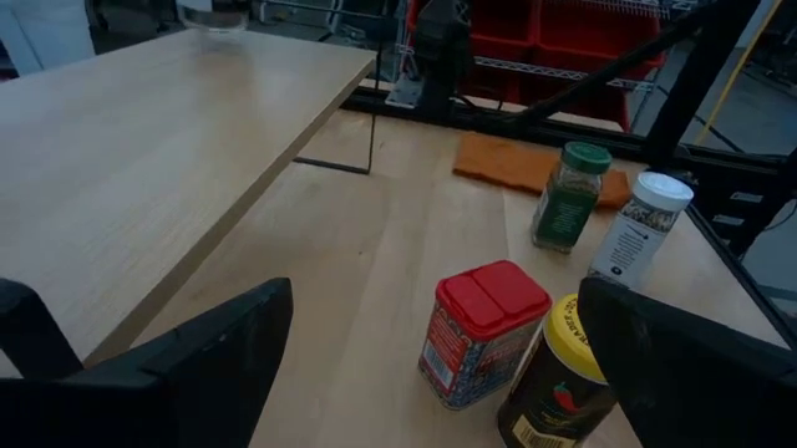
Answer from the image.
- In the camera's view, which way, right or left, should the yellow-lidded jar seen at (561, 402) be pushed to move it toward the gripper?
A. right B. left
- B
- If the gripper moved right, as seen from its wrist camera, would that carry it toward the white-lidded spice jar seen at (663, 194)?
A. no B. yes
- B
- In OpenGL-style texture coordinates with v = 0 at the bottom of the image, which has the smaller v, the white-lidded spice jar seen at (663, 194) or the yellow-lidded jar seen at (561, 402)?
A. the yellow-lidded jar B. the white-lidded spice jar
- A
